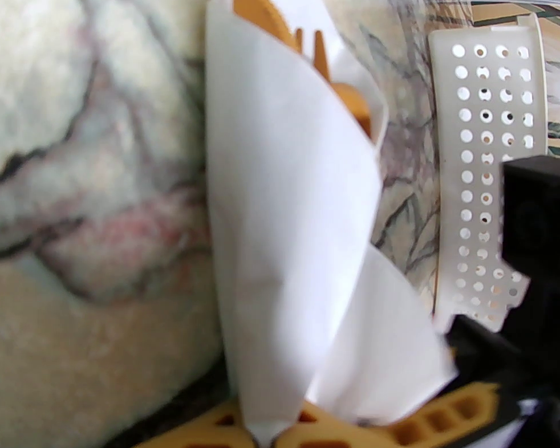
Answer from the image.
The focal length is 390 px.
Can you tell how far the surface at (498, 376) is from the camera? Answer in inches. -> ~4.5 inches
What depth would a depth sensor at the camera report for the rolled paper napkin at (286, 218)? Answer in inches. -> ~2.7 inches
I need the actual distance from the rolled paper napkin at (286, 218) to the surface at (358, 337), not the on-screen one. Answer in inches. -> ~1.9 inches
which one is more distant the surface at (368, 374) or the surface at (137, 398) -> the surface at (368, 374)
Which is nearer to the camera, would you say: the surface at (175, 276) or the surface at (347, 375)? -> the surface at (175, 276)
The surface at (358, 337) vs the surface at (508, 72): is the first one farther from the camera? Answer yes or no. -> no
How far are the surface at (137, 398) and the surface at (175, 276) from each other? Answer in inches. -> ~1.1 inches
